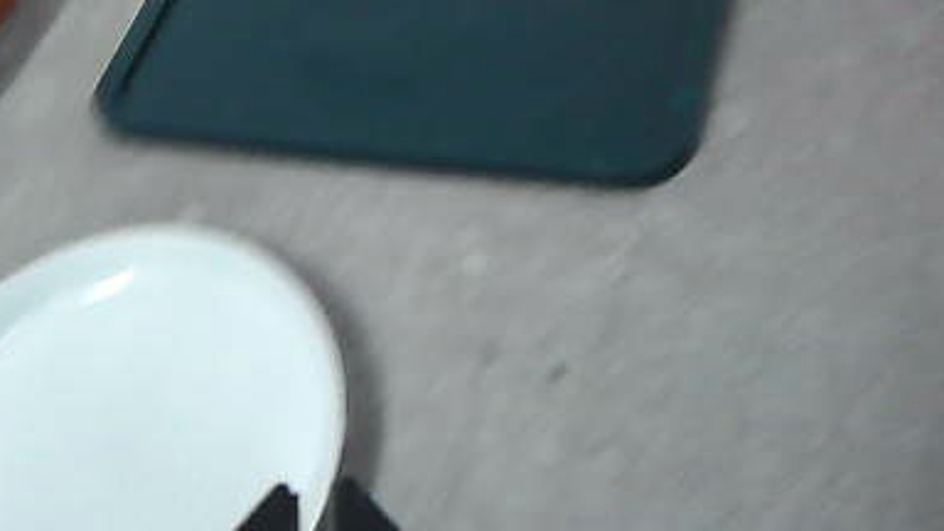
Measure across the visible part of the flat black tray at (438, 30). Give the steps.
Actual span ~ 26.7 cm
Edges: (129, 31), (726, 31)
Apparent span = 726 - 129 = 597 px
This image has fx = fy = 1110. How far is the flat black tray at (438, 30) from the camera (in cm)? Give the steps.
Distance from the camera = focal length * actual span / apparent span = 1110 * 26.7 / 597 = 49.6 cm
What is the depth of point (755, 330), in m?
0.352
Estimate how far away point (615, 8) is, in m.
0.441
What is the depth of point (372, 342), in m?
0.396
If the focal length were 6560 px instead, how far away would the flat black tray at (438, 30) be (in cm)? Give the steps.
Distance from the camera = focal length * actual span / apparent span = 6560 * 26.7 / 597 = 293.4 cm
